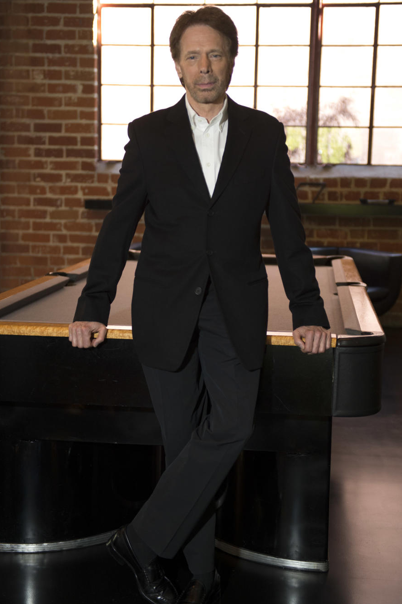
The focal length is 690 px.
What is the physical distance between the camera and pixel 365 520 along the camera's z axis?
2.58m

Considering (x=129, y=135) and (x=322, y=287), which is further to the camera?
(x=322, y=287)

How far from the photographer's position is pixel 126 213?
1865 mm

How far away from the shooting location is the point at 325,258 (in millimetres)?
3851

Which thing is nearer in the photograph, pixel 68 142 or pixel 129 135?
pixel 129 135

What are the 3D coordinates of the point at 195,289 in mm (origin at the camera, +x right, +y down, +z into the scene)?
(-13, -31, 1790)

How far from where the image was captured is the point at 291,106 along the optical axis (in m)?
6.29

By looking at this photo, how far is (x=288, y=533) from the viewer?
2216 mm

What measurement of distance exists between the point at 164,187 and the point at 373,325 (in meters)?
0.77

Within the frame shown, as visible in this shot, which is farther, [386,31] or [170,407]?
[386,31]

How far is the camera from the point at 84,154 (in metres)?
6.28

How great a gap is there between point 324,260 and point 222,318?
213 centimetres

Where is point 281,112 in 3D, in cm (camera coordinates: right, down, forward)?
(73, -172, 632)

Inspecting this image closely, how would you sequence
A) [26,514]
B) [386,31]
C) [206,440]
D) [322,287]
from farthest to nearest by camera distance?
1. [386,31]
2. [322,287]
3. [26,514]
4. [206,440]

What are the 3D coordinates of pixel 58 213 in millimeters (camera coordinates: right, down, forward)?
(-1304, -807, 6342)

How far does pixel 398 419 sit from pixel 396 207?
2672mm

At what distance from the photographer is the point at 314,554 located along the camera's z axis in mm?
2213

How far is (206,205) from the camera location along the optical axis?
5.83 ft

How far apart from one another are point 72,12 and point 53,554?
5.11m

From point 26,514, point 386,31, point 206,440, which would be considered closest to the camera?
point 206,440

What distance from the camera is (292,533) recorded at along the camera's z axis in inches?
87.2

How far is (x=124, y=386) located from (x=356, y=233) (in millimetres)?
4643

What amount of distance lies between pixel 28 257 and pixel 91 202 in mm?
794
